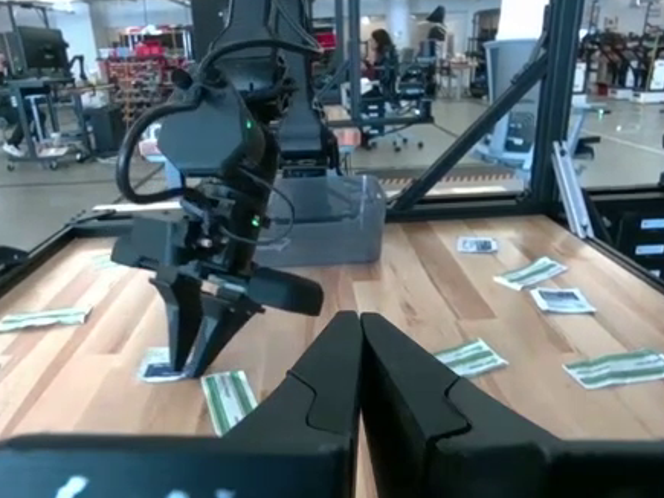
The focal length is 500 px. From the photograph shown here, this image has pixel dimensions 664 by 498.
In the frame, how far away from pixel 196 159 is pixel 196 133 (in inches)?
0.73

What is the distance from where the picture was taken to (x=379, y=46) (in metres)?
3.859

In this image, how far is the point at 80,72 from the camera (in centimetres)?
426.7

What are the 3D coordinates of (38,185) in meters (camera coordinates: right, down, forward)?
(-2.452, -0.530, 4.055)

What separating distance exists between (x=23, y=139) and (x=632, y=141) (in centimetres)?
500.7

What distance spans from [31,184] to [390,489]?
4.822m

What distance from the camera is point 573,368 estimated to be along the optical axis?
0.407 meters

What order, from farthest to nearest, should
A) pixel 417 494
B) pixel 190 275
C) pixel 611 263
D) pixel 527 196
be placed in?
pixel 527 196
pixel 611 263
pixel 190 275
pixel 417 494

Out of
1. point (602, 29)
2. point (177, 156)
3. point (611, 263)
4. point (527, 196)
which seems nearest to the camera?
point (177, 156)

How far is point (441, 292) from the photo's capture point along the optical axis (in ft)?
1.785

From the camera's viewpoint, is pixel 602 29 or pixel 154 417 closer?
pixel 154 417

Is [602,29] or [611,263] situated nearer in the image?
[611,263]

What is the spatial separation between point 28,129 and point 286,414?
16.374ft

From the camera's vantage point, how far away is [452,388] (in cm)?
7.1

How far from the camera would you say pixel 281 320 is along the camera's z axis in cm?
50.1

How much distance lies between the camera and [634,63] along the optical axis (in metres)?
4.203

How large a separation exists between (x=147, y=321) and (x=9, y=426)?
166 millimetres

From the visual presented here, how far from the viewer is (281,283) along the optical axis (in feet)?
1.200

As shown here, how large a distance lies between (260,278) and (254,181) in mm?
78

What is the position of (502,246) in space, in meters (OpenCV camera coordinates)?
(0.229, -0.003, 0.668)

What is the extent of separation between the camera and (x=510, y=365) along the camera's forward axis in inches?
16.30

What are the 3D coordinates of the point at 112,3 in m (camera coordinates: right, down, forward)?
(-1.879, -2.092, 4.166)
